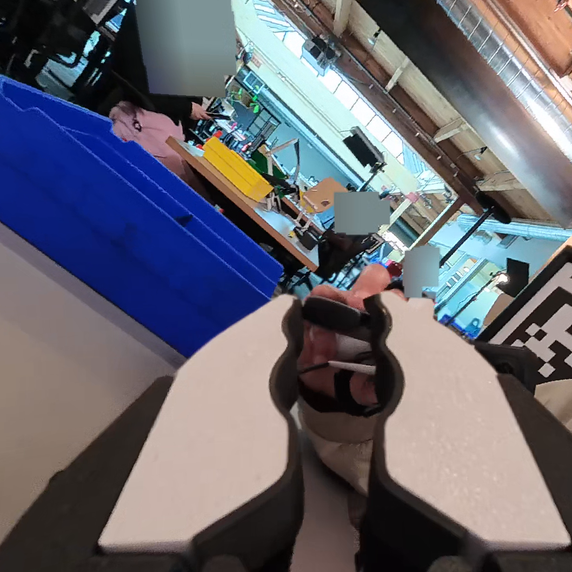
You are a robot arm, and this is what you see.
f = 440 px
The surface at [8, 170] is at a depth of 41 cm.
In the depth comparison of the surface at [569, 365] and the surface at [7, 226], the closer one is the surface at [7, 226].
From the viewpoint of this photo, the surface at [87, 212] is 41 cm away.
In this photo, of the surface at [74, 434] and the surface at [489, 318], the more distant one is the surface at [489, 318].
The distance between the lens and the surface at [248, 201] is 194 cm.
